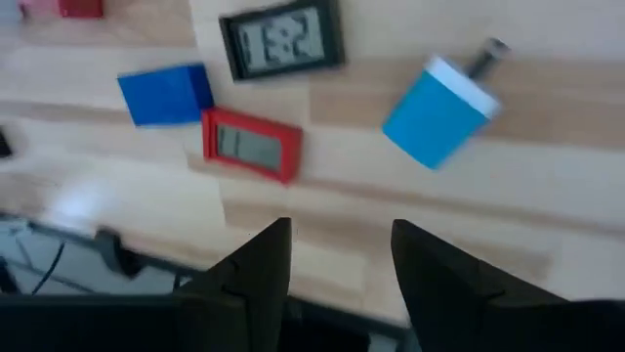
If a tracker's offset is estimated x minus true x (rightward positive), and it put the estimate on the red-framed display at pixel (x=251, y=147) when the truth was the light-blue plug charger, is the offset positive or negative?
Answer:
negative
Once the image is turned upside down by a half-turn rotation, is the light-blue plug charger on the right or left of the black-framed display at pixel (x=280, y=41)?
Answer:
left
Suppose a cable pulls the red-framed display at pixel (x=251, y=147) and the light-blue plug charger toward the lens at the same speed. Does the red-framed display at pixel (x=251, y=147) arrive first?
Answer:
no
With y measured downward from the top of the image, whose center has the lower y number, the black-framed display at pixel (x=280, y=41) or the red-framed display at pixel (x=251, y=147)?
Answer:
the black-framed display
